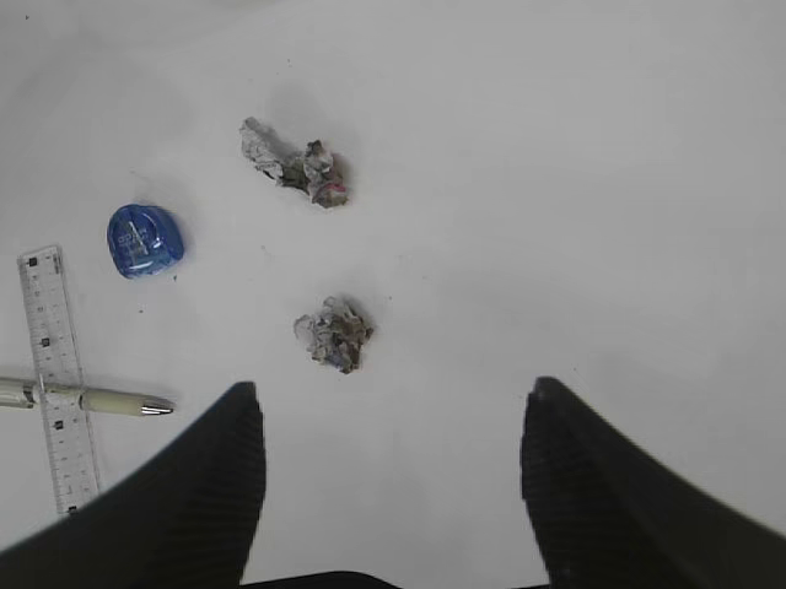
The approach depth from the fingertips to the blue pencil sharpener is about 22.3 centimetres.
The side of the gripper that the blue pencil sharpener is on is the left.
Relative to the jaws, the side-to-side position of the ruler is 20.0 centimetres left.
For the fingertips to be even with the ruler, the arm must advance 22.4 centimetres.
